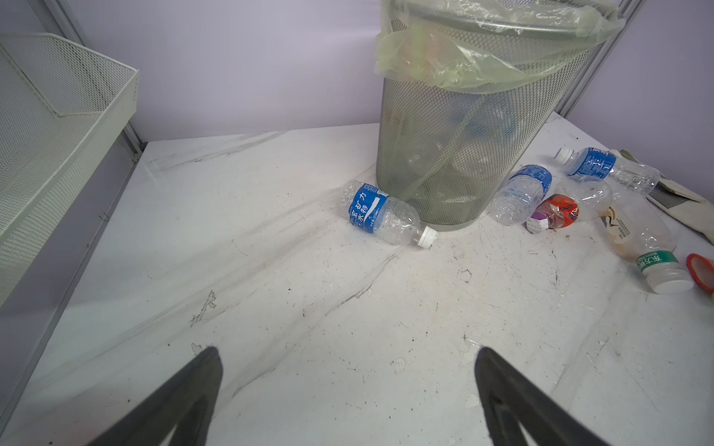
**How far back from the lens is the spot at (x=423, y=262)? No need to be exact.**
Approx. 40 centimeters.

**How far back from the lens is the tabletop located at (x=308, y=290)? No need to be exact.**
Approx. 36 centimeters.

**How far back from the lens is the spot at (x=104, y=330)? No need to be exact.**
Approx. 31 centimeters.

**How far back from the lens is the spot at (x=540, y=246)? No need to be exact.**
Approx. 43 centimeters.

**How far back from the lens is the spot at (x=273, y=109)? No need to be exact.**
Approx. 61 centimeters.

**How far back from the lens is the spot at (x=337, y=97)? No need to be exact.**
Approx. 62 centimeters.

